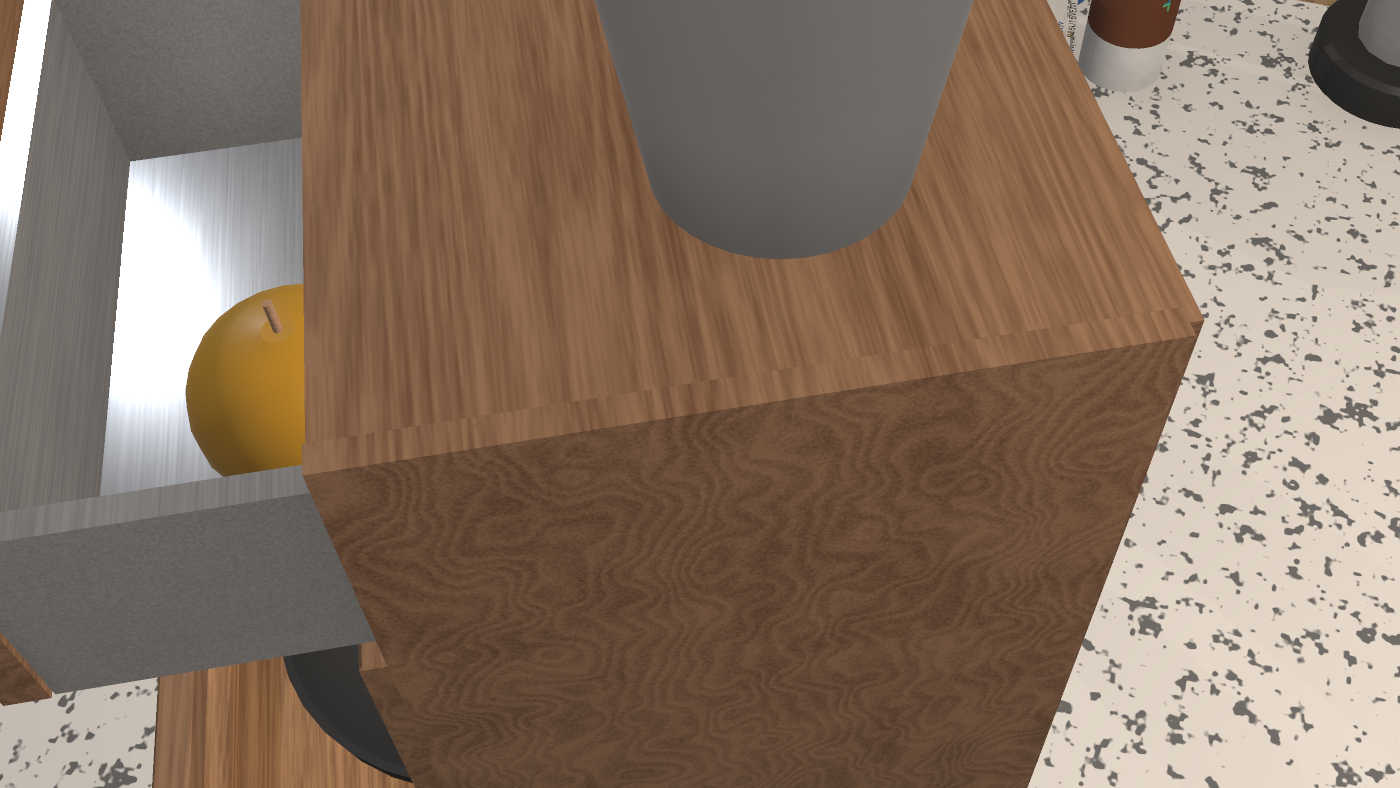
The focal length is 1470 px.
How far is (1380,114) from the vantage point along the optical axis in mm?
1031

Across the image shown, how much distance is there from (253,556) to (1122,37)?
2.791ft

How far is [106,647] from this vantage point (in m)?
0.362

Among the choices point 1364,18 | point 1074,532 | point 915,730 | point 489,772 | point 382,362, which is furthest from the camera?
point 1364,18

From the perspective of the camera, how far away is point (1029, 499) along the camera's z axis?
13.93 inches

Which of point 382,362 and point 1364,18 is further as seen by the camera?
point 1364,18

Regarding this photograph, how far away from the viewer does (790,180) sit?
0.994 ft

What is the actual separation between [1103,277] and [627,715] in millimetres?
181

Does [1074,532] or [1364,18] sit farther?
[1364,18]

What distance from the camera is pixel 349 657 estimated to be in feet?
1.871

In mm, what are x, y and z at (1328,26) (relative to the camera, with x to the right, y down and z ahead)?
(451, -264, 1055)

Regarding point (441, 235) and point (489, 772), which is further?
point (489, 772)

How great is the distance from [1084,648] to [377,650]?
0.514 meters

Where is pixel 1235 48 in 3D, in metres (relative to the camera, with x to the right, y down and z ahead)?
(0.399, -0.257, 1.096)

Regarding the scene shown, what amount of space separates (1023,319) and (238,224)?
0.269 meters

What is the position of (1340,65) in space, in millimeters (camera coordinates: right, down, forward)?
(450, -231, 1034)

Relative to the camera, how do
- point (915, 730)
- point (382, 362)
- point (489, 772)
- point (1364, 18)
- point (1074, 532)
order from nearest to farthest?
point (382, 362)
point (1074, 532)
point (489, 772)
point (915, 730)
point (1364, 18)

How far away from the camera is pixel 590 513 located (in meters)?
0.326

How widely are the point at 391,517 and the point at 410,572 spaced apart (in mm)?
23

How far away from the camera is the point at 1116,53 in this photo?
104.7cm

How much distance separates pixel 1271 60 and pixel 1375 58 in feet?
0.249

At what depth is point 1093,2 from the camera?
104.3 centimetres

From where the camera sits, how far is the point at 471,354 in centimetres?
31.5
